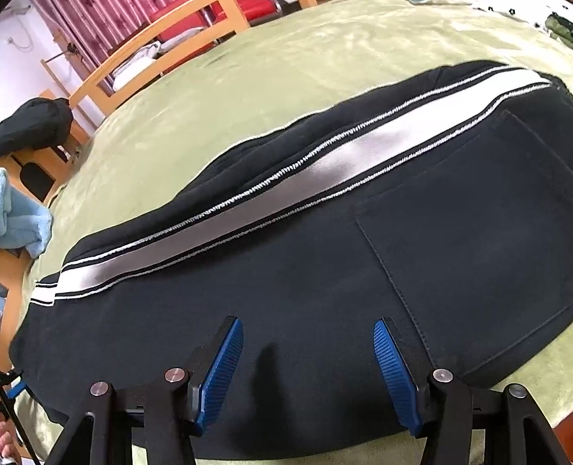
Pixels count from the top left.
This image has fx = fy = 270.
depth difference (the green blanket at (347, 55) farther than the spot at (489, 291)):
288 mm.
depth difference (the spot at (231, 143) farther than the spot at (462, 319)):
232 mm.
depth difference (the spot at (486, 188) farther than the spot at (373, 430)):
39 mm.
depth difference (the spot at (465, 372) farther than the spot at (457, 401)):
58 mm.
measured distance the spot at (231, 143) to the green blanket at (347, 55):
279 mm.
